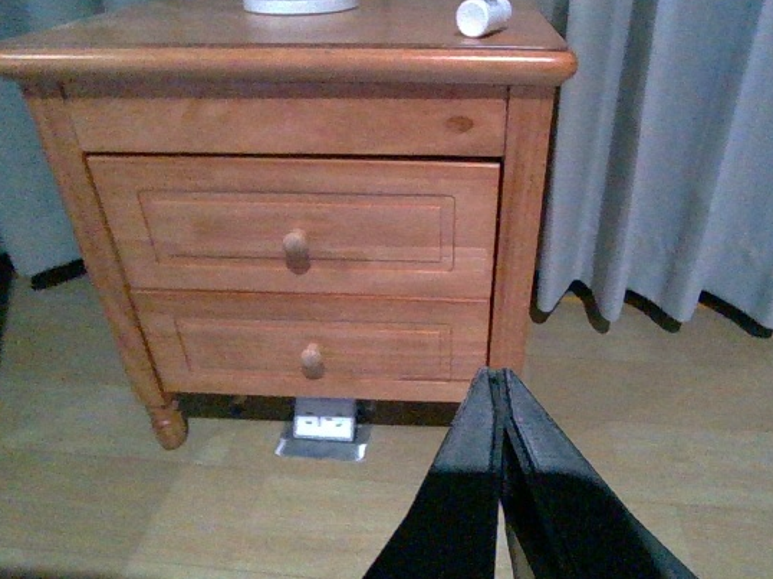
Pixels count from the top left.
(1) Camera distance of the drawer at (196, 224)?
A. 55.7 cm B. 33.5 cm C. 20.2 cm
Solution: A
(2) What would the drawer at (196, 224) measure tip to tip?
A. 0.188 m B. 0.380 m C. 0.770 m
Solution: B
